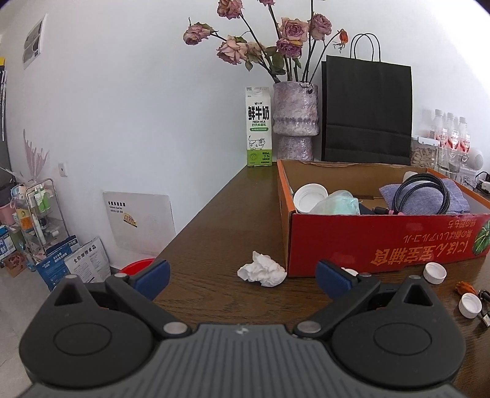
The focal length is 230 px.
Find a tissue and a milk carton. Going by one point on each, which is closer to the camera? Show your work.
Tissue: at (264, 270), depth: about 20.7 cm
Milk carton: at (257, 97), depth: about 58.8 cm
Compare the depths: 20.7 < 58.8
Closer to the camera: tissue
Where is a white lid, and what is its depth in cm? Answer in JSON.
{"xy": [308, 195], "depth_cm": 26.7}
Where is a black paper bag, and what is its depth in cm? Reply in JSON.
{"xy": [366, 95], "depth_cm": 49.7}
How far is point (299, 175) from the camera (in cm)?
40.1
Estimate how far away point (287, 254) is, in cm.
20.8
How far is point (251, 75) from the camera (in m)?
0.650
